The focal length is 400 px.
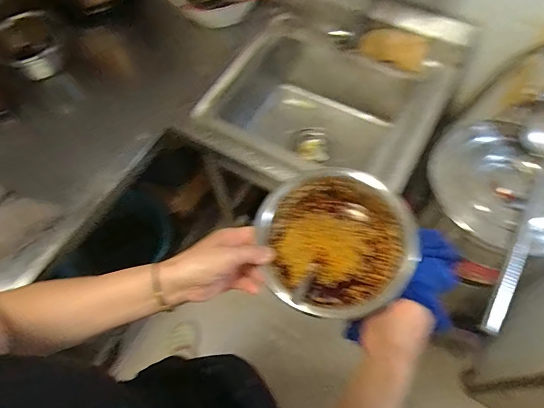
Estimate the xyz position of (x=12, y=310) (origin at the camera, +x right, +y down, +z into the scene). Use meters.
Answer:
(-0.253, 0.104, 0.386)

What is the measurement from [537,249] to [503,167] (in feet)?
0.607

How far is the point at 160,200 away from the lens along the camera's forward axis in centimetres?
122.3

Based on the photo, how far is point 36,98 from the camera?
3.026ft

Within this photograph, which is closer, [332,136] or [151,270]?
[151,270]

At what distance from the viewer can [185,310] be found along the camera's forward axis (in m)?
1.365

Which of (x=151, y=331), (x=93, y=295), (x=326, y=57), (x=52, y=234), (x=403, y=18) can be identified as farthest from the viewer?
(x=151, y=331)

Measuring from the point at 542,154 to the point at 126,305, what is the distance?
88.1 centimetres

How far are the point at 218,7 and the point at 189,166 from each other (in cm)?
42.3

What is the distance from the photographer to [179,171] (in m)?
1.129

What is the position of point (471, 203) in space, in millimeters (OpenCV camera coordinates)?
(433, -1, 862)

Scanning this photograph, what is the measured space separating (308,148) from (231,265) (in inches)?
27.24

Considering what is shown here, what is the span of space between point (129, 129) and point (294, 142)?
449 mm

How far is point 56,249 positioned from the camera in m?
0.737

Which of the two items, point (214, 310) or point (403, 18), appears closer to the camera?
point (403, 18)

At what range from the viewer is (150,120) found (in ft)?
3.508

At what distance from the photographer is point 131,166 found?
80.7 cm

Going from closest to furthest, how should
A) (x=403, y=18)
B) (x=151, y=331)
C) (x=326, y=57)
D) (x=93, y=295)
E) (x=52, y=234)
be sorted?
(x=93, y=295)
(x=52, y=234)
(x=403, y=18)
(x=326, y=57)
(x=151, y=331)

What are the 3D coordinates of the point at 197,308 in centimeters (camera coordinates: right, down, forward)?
(-26.0, 36.8, 139.2)

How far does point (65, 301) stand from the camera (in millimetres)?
402

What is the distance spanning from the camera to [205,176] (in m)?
1.209

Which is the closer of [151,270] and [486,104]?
[151,270]

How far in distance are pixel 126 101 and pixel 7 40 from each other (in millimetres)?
277
